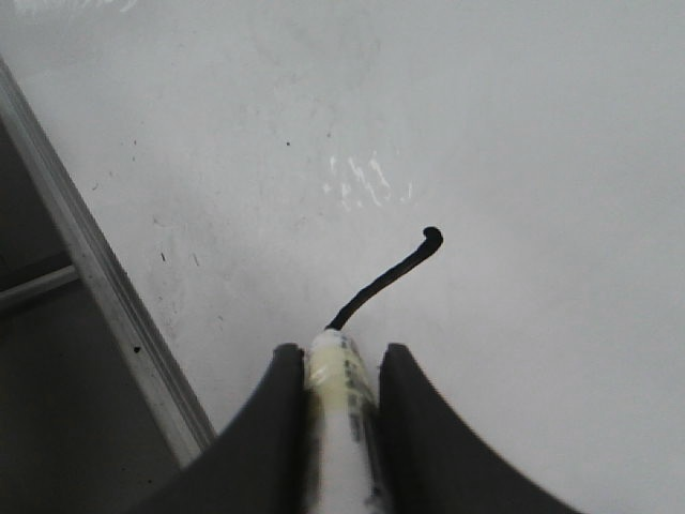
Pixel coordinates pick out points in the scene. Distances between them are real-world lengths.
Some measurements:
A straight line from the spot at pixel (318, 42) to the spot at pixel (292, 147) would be 0.04m long.
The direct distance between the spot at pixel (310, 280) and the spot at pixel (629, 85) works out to 0.11m.
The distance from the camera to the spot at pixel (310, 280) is 0.19m.
